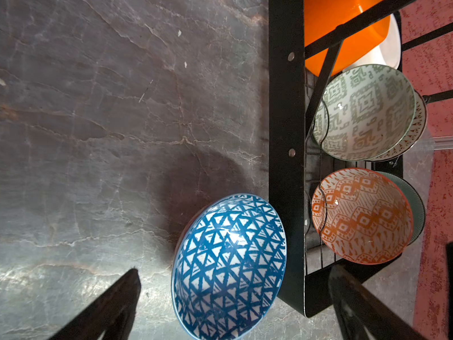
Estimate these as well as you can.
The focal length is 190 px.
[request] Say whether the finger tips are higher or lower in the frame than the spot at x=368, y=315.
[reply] higher
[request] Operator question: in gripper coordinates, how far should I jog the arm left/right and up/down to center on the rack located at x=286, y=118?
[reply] right by 59 mm and up by 41 mm
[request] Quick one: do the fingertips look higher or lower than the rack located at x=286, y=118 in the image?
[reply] lower
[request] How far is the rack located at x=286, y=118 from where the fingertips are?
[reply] ~163 mm
